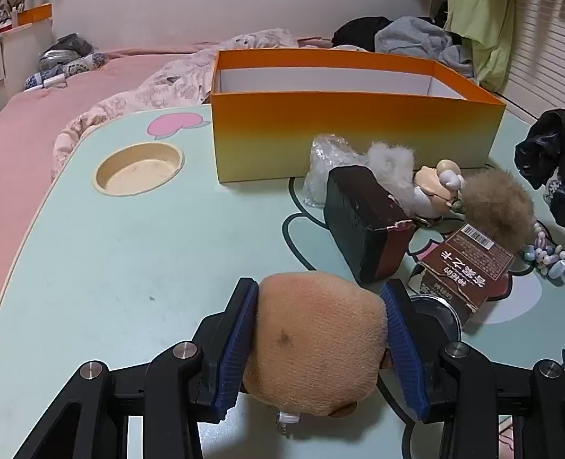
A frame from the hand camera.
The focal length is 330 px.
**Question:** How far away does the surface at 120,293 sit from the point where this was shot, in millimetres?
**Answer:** Around 160 mm.

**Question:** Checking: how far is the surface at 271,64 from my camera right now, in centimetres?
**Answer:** Around 29.0 cm.

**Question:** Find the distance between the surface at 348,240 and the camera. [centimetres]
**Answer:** Around 17.0 cm.

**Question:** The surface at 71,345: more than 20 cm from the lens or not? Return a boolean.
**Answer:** False

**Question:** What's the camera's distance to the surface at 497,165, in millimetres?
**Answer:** Around 270 mm.

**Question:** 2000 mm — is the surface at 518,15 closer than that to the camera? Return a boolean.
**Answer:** True

